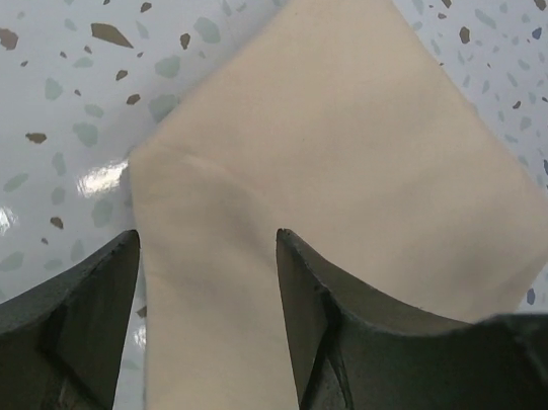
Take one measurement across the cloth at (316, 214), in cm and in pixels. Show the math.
Real size: about 29.9 cm
Edges: (148, 344), (465, 100)
Size in pixels = sqrt((465 - 148)^2 + (344 - 100)^2) = 400 px
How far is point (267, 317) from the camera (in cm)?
28.2
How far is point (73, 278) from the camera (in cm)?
9.6
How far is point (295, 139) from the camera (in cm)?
24.9
